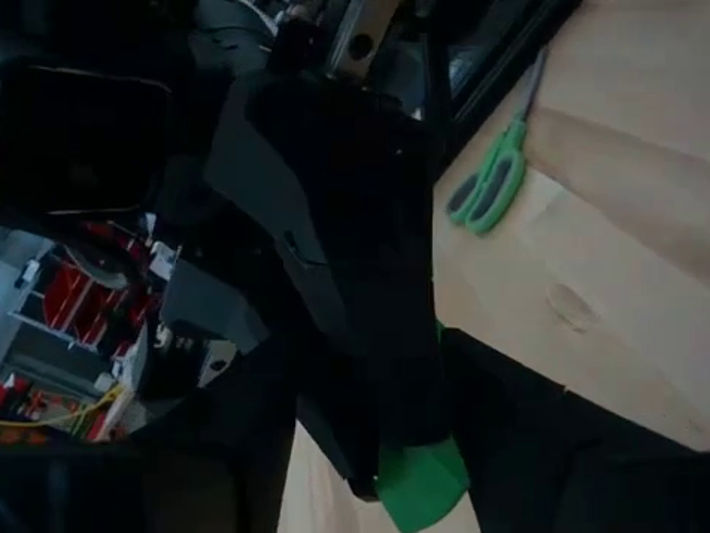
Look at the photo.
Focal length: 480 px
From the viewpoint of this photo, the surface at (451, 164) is 49 centimeters away.
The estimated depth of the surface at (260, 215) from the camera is 12 centimeters.
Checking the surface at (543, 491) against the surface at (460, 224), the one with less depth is the surface at (543, 491).
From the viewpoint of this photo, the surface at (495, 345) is 31 centimeters away.
